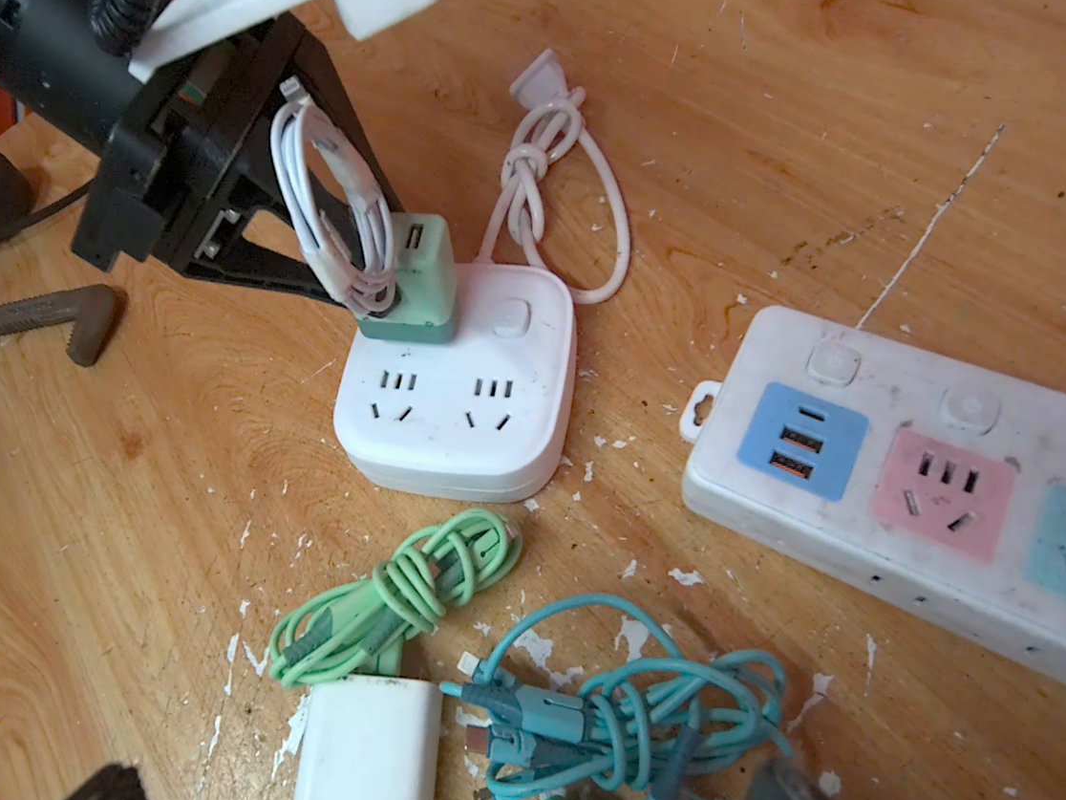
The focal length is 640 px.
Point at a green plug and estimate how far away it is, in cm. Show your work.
Position in the image: (408, 279)
Endpoints: (404, 342), (416, 214)
Apparent size = sqrt((416 - 404)**2 + (342 - 214)**2) = 129 px
Real size ~ 5.0 cm
Depth = focal length * real size / apparent size = 640 * 5.0 / 129 = 24.8 cm
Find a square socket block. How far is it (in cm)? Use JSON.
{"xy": [470, 427], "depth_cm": 25.9}
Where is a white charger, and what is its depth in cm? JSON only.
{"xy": [362, 786], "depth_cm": 21.3}
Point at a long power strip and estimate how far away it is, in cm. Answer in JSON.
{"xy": [1035, 508], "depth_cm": 19.8}
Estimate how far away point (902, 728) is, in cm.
20.6
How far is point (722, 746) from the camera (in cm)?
20.3
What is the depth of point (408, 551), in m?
0.242
